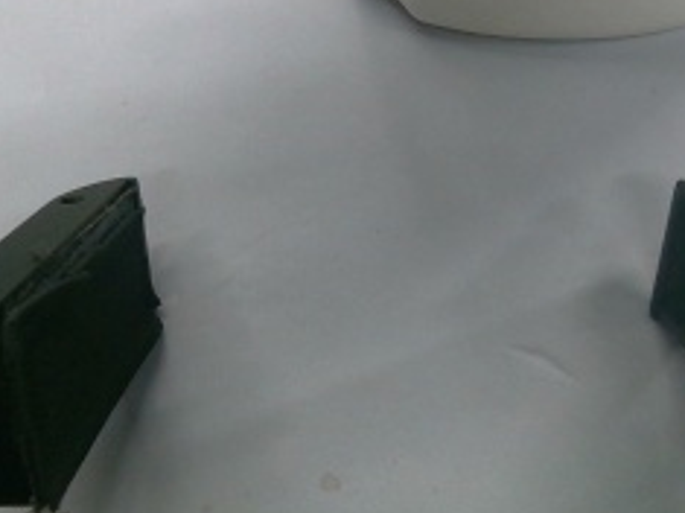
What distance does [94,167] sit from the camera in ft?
0.37

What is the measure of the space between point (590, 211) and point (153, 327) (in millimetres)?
75

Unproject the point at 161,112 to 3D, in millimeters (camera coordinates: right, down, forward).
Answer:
(-33, -27, 115)

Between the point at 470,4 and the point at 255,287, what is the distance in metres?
0.06

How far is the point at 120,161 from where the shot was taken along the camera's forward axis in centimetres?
11.2

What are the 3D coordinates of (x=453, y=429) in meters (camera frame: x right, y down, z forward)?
(0.017, 0.026, 0.095)

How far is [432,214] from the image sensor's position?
10.8 centimetres

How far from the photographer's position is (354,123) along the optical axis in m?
0.11

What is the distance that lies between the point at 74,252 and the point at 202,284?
0.100 feet

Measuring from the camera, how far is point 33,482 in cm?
6.8

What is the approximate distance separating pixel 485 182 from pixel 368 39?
3.7 centimetres

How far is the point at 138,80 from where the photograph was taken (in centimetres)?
11.8

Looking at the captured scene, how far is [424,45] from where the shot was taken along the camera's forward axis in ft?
0.40

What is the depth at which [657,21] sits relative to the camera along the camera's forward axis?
117 mm

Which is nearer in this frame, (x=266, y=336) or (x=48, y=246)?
(x=48, y=246)

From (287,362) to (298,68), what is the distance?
5.6cm

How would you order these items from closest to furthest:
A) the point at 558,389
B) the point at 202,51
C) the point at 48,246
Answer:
the point at 48,246, the point at 558,389, the point at 202,51

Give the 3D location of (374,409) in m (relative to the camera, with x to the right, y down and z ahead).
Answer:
(0.005, 0.023, 0.096)

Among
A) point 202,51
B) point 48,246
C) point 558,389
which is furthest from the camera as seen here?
point 202,51

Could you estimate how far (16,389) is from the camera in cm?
6.4

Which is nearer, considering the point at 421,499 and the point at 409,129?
the point at 421,499

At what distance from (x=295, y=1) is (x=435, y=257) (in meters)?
0.06

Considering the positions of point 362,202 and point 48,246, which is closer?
point 48,246
